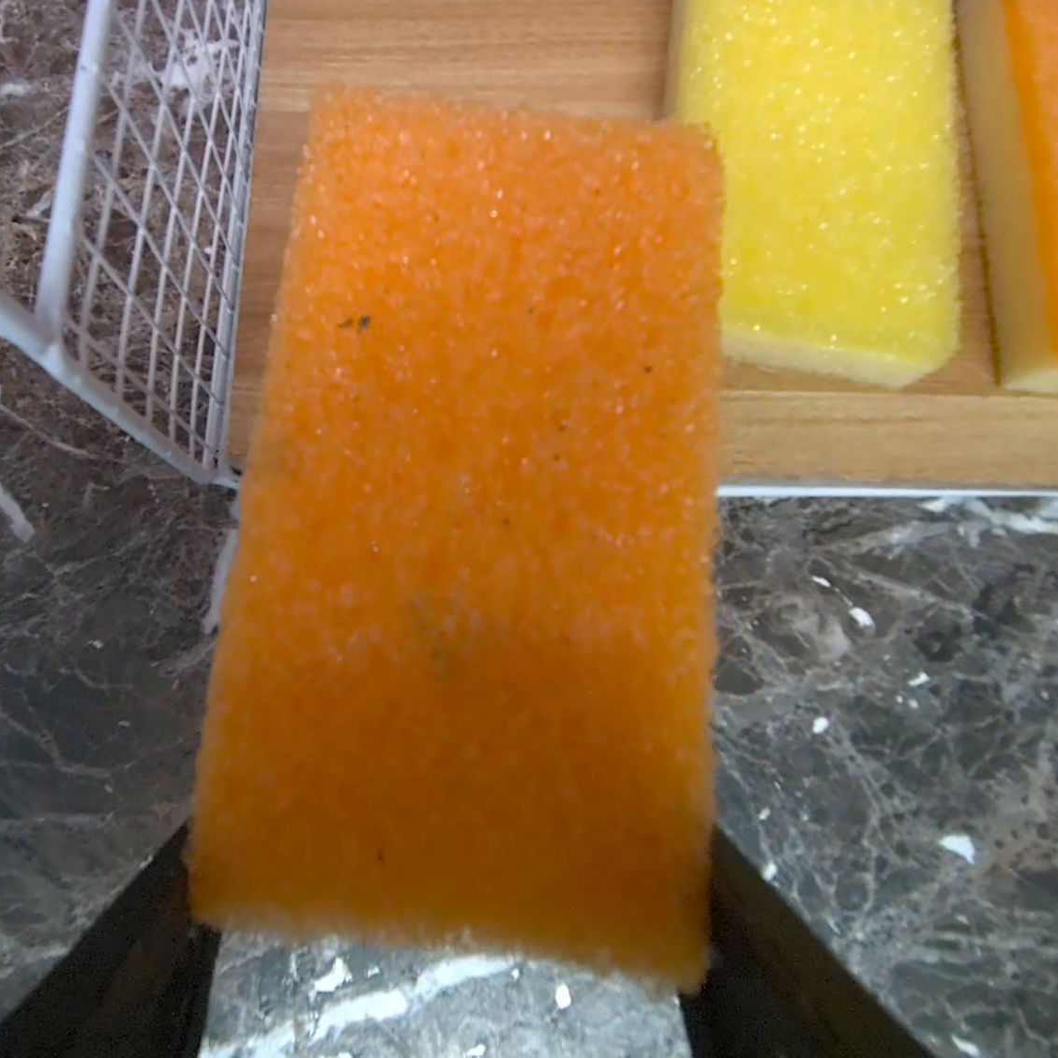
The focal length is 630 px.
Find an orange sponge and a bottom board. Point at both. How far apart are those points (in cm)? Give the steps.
Orange sponge: at (453, 782), depth ≈ 7.8 cm
Bottom board: at (528, 20), depth ≈ 19.1 cm
Gap across the image ≈ 16.6 cm
Depth gap = 19.1 - 7.8 = 11.3 cm
Distance = sqrt(gap across the image^2 + depth gap^2) = sqrt(16.6^2 + 11.3^2) = 20.1 cm
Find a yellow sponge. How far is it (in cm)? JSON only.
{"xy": [809, 63], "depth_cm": 16.4}
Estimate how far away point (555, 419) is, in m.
0.089
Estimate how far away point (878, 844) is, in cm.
15.6
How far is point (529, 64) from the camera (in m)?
0.187
